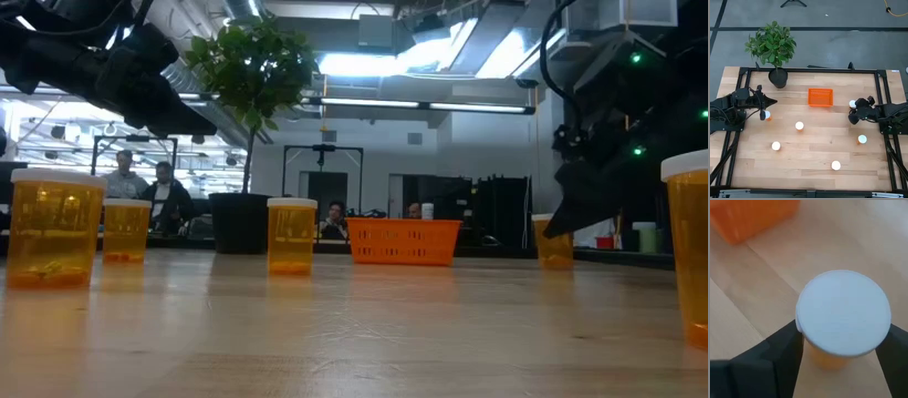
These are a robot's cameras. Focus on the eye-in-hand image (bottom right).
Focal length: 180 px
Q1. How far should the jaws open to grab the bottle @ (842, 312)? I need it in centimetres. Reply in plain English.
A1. In reality, the bottle @ (842, 312) is 4.7 cm wide.

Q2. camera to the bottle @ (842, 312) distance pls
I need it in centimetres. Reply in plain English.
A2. The bottle @ (842, 312) is at a depth of 8.9 cm.

